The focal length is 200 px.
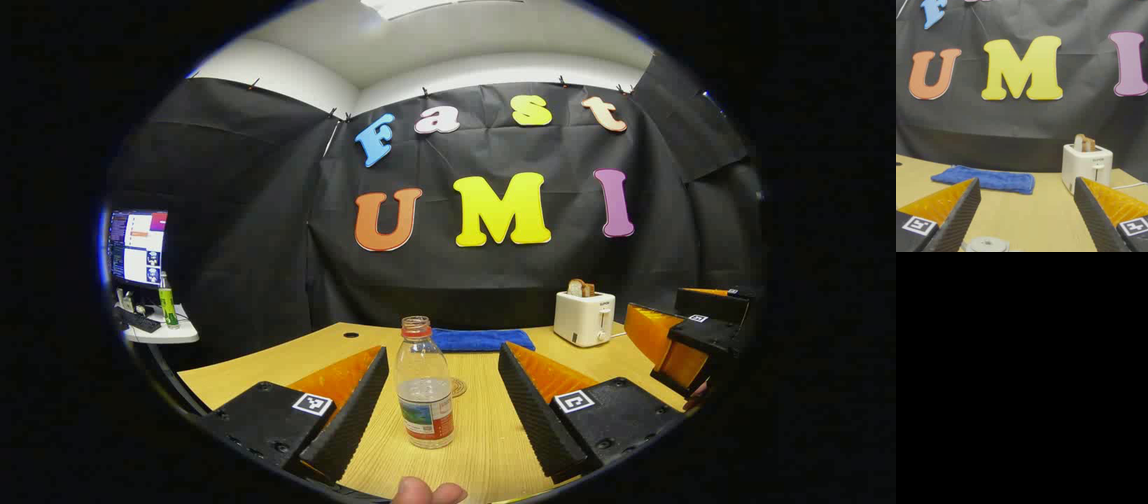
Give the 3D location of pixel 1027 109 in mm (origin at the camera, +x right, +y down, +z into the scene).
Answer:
(20, -77, 757)

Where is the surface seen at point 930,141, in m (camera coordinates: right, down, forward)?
(-0.442, 0.098, 0.846)

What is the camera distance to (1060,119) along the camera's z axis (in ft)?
2.374

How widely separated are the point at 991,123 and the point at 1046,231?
54.0 cm

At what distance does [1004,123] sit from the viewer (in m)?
0.777

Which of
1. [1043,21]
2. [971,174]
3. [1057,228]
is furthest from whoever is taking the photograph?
[1043,21]

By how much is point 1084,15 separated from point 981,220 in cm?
94.3

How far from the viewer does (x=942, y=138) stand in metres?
0.831

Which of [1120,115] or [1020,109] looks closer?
[1120,115]

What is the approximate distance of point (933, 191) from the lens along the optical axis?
0.519 metres

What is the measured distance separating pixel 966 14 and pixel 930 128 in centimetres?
72.4

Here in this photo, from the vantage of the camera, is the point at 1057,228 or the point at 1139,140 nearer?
the point at 1057,228

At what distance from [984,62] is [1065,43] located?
0.374 m

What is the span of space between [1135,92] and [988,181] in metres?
0.638

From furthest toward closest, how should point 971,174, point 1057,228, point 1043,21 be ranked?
point 1043,21 → point 971,174 → point 1057,228

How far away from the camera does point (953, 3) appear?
0.870 metres

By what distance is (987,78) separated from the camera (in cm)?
79.6

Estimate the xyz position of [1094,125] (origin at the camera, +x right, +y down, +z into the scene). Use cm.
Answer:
(28.1, 0.3, 69.7)

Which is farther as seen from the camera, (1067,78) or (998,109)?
(998,109)

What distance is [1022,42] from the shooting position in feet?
2.486

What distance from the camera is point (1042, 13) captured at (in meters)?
0.739

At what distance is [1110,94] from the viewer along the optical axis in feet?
2.159

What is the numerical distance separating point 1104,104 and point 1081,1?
57.8 centimetres
